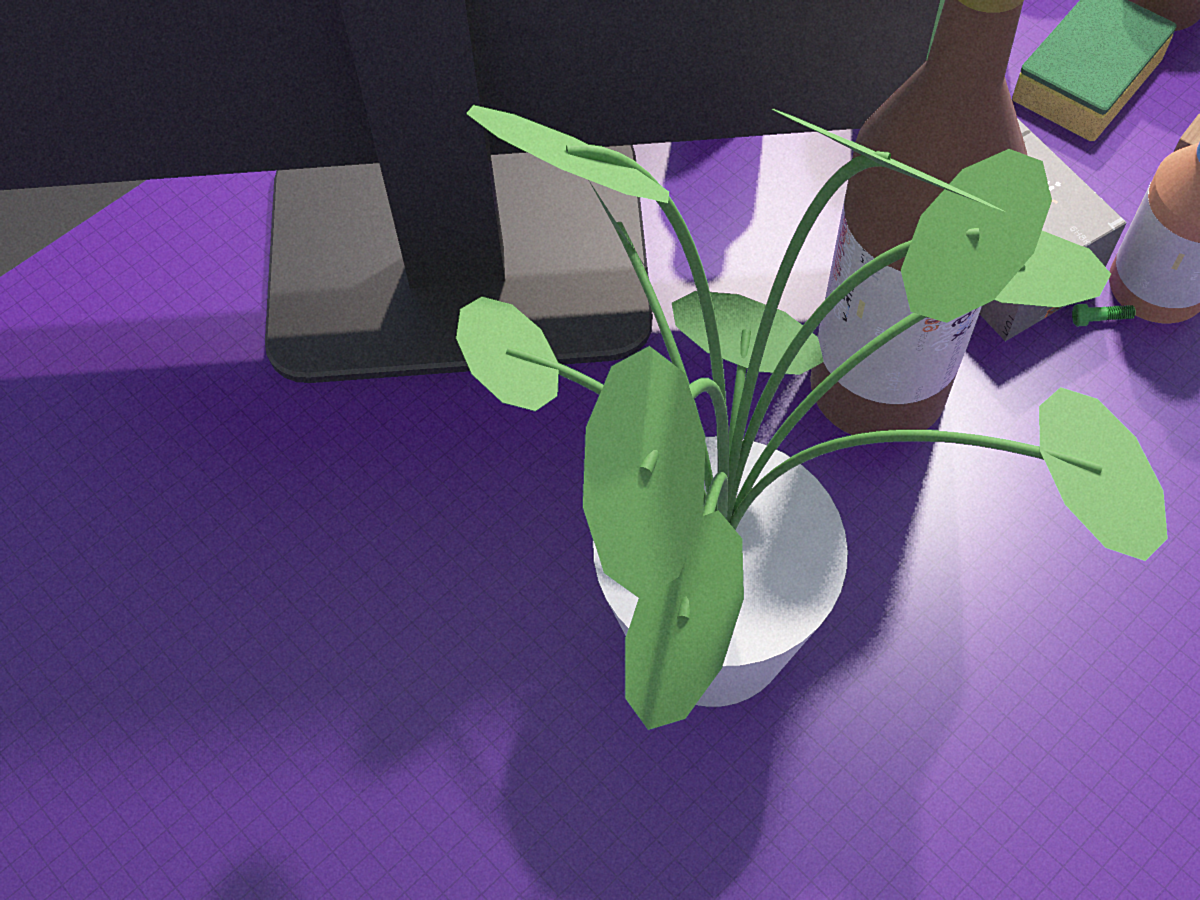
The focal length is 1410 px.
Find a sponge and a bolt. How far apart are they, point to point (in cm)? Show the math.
Sponge: at (1093, 64), depth: about 85.1 cm
Bolt: at (1100, 313), depth: about 78.7 cm
Offset in the image plane: about 15.8 cm
Depth offset = 85.1 - 78.7 = 6.4 cm
Straight-line distance = sqrt(offset in the image plane^2 + depth offset^2) = sqrt(15.8^2 + 6.4^2) = 17.0 cm
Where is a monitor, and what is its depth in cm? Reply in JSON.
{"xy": [434, 158], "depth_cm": 71.4}
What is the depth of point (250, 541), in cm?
74.3
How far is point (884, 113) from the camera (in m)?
0.602
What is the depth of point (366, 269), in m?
0.816
